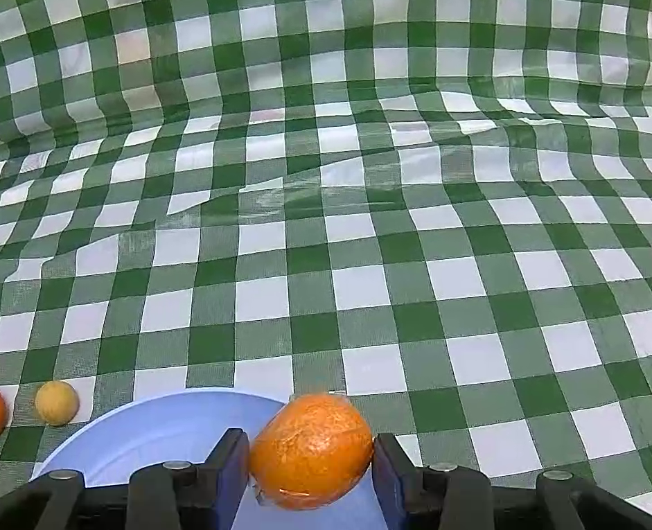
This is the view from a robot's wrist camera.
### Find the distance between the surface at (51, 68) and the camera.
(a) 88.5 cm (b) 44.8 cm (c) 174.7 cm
b

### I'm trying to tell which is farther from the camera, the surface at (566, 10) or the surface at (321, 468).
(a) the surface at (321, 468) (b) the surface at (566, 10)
b

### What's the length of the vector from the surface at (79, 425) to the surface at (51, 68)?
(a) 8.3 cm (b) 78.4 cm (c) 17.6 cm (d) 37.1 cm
d

